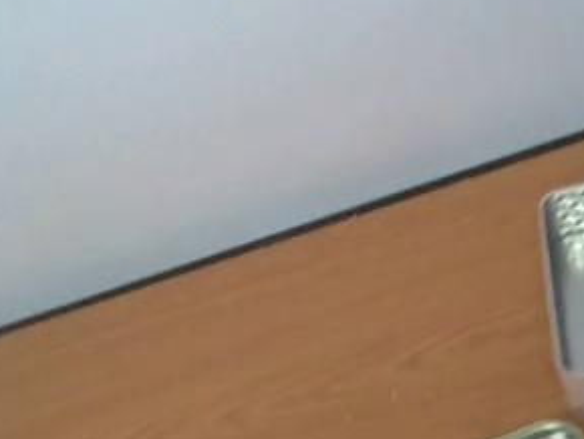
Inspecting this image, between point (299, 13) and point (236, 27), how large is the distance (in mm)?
52

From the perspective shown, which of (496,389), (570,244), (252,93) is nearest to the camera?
(496,389)

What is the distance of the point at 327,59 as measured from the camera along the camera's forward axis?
671 mm

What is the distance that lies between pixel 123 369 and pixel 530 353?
0.355 metres

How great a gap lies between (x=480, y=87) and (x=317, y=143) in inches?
5.98

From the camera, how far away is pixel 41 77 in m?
0.682

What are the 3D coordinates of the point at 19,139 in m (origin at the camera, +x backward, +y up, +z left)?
(-0.720, 0.069, 0.241)

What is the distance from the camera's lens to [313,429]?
0.551 m

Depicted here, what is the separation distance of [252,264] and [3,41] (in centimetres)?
27.9

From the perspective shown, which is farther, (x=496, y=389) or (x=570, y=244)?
(x=570, y=244)

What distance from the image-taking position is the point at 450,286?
1.973 ft

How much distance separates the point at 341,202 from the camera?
76.4 cm

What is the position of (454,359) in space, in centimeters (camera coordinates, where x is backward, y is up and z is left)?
(-54.6, -9.9, -11.5)

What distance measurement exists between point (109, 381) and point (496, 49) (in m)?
0.436

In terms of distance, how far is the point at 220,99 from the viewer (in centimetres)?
69.5

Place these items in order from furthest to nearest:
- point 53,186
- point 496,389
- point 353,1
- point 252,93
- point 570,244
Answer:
1. point 53,186
2. point 252,93
3. point 353,1
4. point 570,244
5. point 496,389

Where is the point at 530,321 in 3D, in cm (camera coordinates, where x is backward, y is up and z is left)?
(-54.4, -7.2, -16.8)

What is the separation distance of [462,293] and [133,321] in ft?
1.038

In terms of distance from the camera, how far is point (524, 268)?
0.584 metres

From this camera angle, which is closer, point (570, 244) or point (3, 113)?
point (570, 244)

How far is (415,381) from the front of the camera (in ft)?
1.792

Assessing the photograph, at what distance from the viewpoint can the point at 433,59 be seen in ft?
2.200
